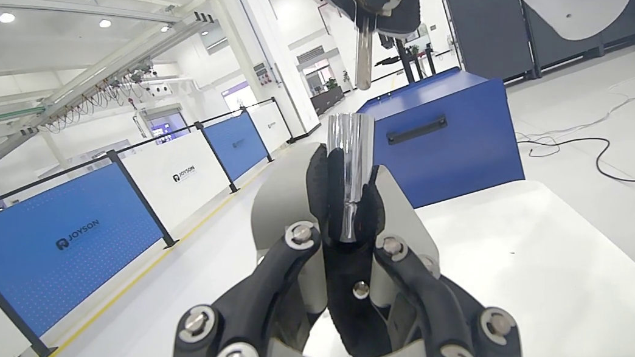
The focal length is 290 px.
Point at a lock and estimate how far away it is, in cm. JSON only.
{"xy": [348, 150], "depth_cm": 11.4}
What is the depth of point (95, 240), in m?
2.524
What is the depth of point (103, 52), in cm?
532.8
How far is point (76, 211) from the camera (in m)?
2.430
